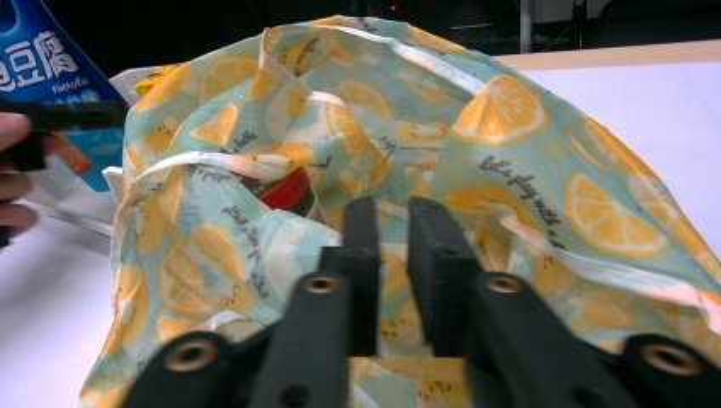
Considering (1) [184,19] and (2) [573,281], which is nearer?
(2) [573,281]

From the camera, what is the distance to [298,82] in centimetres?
19.6

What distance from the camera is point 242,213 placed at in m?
0.157

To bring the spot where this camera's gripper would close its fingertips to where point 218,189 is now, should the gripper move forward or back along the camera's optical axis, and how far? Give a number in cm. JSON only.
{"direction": "forward", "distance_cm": 5.4}

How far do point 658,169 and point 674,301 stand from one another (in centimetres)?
20.0

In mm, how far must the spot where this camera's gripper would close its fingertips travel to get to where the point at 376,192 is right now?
142

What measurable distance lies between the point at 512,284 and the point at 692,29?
104.9 centimetres

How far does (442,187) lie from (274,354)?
10.7cm

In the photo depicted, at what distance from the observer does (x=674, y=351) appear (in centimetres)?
6.1

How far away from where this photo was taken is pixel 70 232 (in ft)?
1.225

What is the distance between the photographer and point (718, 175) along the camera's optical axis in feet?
0.741

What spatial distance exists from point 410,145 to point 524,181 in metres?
0.123

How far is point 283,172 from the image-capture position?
189mm

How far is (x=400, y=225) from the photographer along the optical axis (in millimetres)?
247

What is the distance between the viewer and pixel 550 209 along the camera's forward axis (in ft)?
0.419

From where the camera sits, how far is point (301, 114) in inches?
7.85

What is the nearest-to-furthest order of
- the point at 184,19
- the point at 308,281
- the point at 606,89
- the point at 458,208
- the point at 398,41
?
the point at 308,281 → the point at 458,208 → the point at 398,41 → the point at 606,89 → the point at 184,19

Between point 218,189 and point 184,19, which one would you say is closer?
point 218,189

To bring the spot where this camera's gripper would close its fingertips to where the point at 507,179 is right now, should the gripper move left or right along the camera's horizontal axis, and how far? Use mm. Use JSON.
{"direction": "right", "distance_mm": 44}

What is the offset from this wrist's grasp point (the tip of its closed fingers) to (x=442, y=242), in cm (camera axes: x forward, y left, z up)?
(-2.7, -1.0, -0.2)

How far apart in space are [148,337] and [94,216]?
26.4 cm

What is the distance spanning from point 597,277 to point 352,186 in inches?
5.74

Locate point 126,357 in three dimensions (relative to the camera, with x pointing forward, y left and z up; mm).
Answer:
(181, 115, -76)

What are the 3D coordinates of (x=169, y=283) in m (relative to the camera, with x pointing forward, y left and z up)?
(0.196, 0.102, -0.042)

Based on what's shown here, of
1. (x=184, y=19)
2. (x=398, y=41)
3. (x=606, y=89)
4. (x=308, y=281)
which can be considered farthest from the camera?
(x=184, y=19)

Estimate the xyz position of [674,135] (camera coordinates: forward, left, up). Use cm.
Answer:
(26.1, -22.4, 4.9)

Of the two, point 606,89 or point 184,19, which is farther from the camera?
point 184,19
